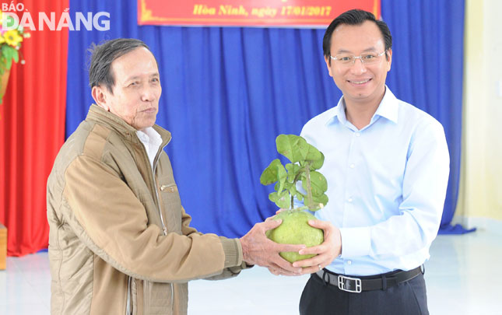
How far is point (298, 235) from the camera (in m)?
1.470
